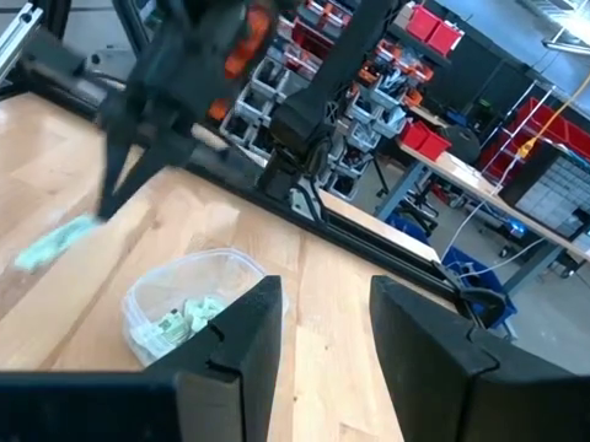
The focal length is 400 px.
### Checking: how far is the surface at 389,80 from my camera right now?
Around 198 cm.

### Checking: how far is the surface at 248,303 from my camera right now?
Around 8 cm.

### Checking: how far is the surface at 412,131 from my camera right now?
Around 212 cm.

